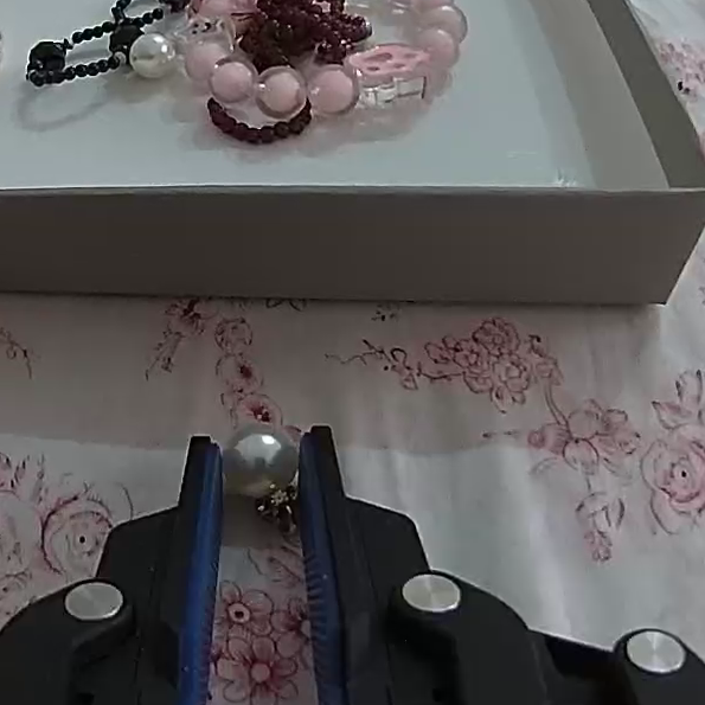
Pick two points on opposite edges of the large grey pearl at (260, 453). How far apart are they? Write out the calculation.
True size ≈ 1.3 cm
Endpoints: (260, 424), (260, 498)
Size in the image = 498 − 424 = 74 px
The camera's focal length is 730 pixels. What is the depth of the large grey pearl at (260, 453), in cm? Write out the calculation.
Depth = focal length × true size ÷ size in the image = 730 × 1.3 ÷ 74 = 12.8 cm
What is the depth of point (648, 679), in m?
0.060
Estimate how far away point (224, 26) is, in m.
0.200
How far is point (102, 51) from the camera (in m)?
0.218
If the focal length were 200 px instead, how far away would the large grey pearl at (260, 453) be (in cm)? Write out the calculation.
Depth = focal length × true size ÷ size in the image = 200 × 1.3 ÷ 74 = 3.5 cm
